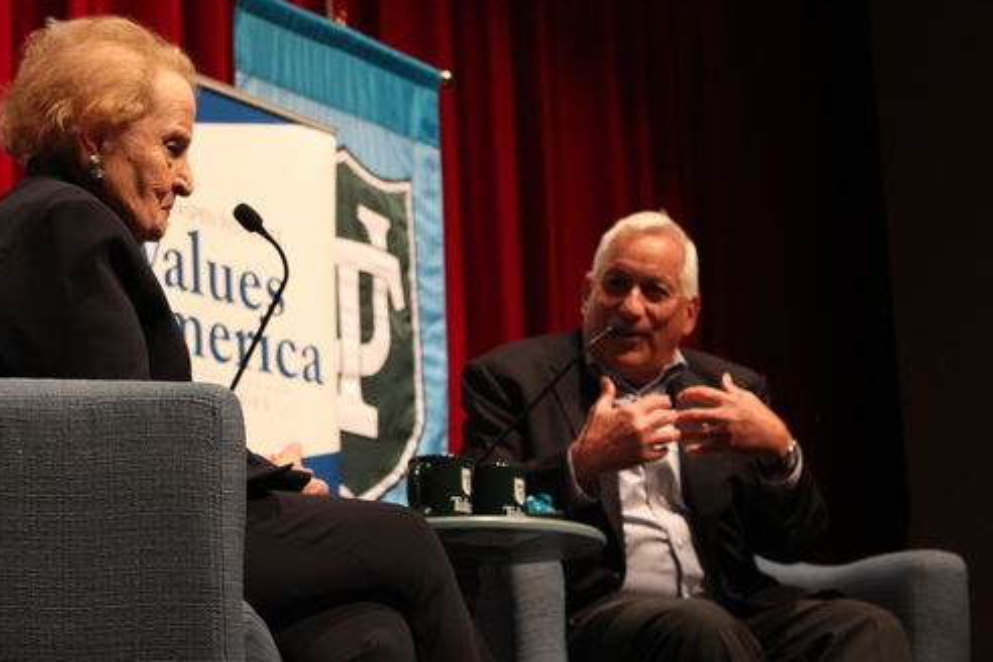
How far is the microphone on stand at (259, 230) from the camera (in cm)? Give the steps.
Edges: (240, 202), (238, 387)
Real size ≈ 25.5 cm
Size in the image = √((240 − 238)² + (387 − 202)²) = 185 px
Focal length ≈ 1800 px
Depth = focal length × real size / size in the image = 1800 × 25.5 / 185 = 248.1 cm
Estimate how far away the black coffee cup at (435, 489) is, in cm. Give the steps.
Edges: (406, 485), (471, 485)
Real size ≈ 8.8 cm
Size in the image = 471 − 406 = 65 px
Depth = focal length × real size / size in the image = 1800 × 8.8 / 65 = 243.7 cm
